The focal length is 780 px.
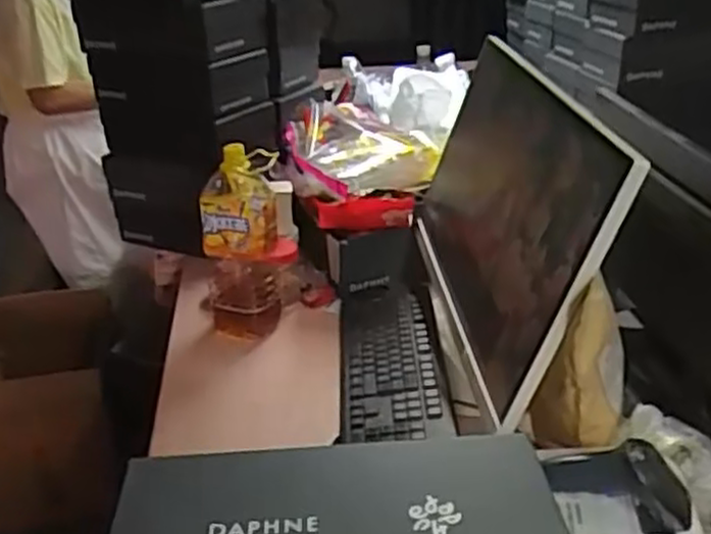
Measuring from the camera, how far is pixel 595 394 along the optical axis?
0.880m

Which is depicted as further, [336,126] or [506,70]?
[336,126]

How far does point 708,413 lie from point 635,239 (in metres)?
0.216

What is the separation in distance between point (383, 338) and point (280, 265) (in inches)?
7.93

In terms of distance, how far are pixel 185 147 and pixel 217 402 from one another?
42.8 cm

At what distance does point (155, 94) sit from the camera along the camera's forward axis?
4.159 feet

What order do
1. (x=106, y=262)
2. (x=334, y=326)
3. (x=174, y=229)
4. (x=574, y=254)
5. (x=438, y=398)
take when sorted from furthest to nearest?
(x=106, y=262)
(x=174, y=229)
(x=334, y=326)
(x=438, y=398)
(x=574, y=254)

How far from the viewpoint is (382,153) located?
1.377 m

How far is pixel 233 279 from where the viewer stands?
1.195 metres

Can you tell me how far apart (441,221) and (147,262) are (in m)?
0.956

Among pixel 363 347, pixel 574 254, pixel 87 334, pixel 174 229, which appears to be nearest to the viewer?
pixel 574 254

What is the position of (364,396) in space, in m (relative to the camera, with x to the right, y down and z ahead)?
(0.012, 0.175, 1.054)

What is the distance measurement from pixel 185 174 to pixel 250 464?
854 mm

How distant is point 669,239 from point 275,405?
23.37 inches

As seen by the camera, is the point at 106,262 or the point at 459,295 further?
the point at 106,262

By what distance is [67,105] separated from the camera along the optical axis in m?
1.826

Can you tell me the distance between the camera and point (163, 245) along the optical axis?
1.441 m

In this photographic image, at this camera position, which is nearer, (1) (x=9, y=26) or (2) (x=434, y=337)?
(2) (x=434, y=337)

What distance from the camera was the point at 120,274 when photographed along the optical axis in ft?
6.489

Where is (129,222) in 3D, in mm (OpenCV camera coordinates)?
(-417, -83, 1438)

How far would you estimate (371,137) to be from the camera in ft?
4.583

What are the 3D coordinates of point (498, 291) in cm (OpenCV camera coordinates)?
(17.9, 3.1, 97.9)

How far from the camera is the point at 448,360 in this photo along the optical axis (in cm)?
107.0
